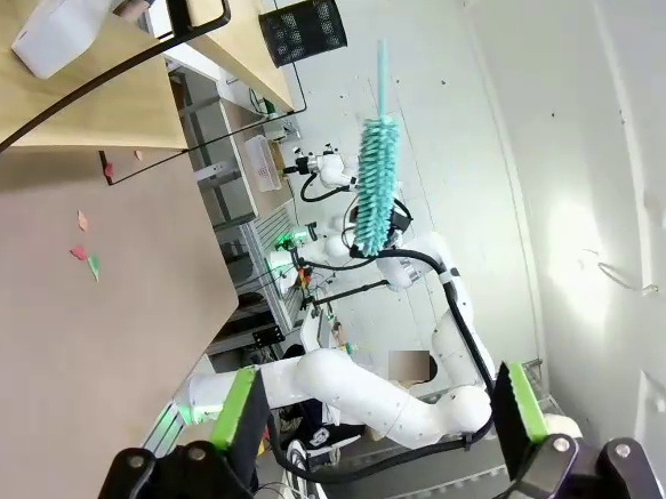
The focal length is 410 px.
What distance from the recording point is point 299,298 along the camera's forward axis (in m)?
2.477

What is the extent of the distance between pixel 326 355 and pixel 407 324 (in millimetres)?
2971

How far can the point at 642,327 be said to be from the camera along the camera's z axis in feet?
6.239

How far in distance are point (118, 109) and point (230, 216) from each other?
3.321 meters

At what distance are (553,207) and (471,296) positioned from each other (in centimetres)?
120.6

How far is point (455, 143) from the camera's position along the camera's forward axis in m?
3.369

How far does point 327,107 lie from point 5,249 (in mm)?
3270

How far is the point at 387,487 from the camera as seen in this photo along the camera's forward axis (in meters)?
2.905

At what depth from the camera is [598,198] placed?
6.973 feet

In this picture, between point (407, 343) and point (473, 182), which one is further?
point (407, 343)

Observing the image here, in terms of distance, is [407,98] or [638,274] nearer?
[638,274]

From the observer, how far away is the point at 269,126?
99.97 inches

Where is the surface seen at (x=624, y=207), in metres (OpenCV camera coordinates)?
(1.597, -0.243, 1.874)

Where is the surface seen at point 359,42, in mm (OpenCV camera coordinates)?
(217, -1766, 3233)

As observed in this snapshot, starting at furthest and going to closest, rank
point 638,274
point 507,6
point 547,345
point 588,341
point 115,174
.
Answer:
point 547,345 > point 588,341 > point 507,6 > point 638,274 > point 115,174

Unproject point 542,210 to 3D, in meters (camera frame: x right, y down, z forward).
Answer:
(1.665, -0.318, 3.009)

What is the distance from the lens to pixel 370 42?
3.226 metres

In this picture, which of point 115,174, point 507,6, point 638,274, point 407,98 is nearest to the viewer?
point 115,174

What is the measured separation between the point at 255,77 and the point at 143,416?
49.9 cm

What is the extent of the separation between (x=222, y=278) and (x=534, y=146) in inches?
105.12

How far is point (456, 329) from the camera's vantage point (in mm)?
904

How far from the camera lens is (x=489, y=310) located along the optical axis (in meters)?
3.690

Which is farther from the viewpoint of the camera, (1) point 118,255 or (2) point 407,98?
(2) point 407,98
